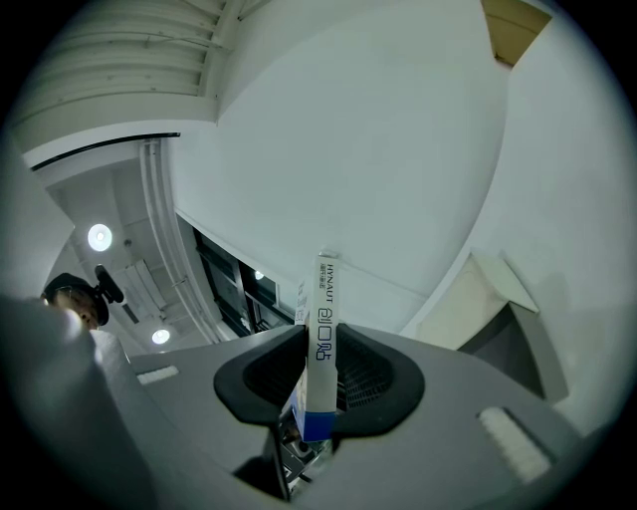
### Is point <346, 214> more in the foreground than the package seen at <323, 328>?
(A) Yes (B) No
B

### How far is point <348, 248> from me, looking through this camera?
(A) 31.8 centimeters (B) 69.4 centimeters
B

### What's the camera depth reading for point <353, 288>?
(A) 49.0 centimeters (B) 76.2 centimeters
B

